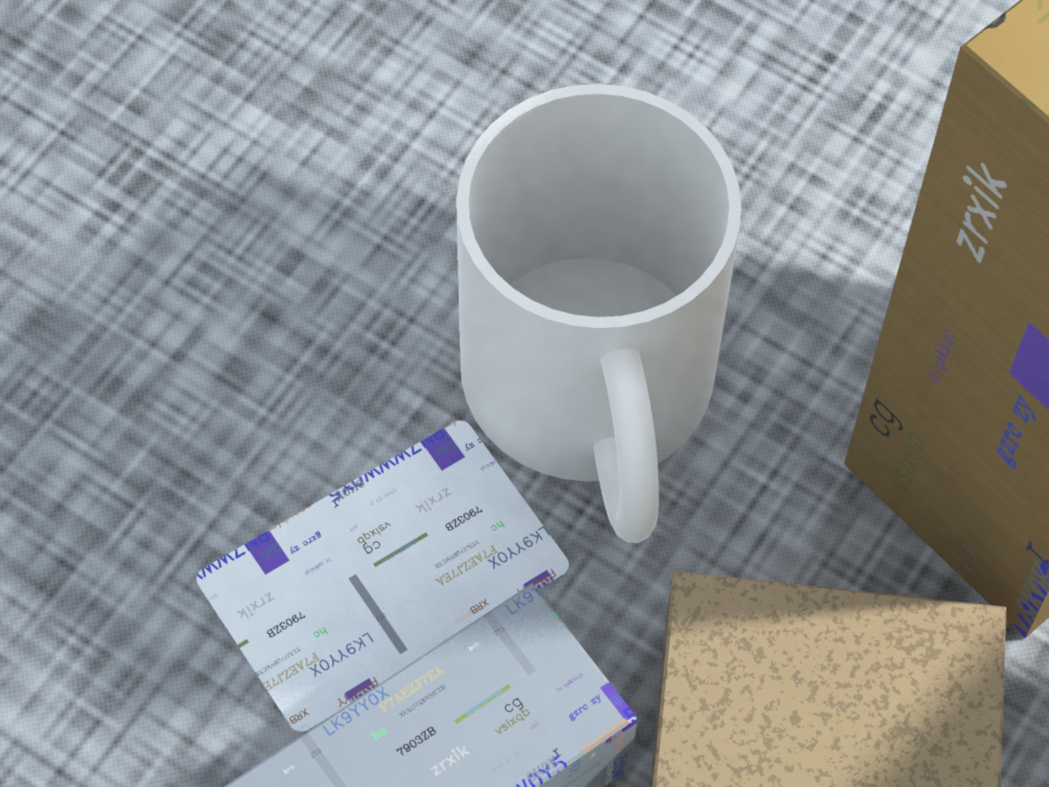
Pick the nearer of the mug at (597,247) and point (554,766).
The closer one is point (554,766).
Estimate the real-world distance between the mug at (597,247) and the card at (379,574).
About 11.2 cm, straight-line.
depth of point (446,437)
Point (446,437) sits about 70.5 cm away.
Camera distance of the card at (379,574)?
Close to 68.6 cm.
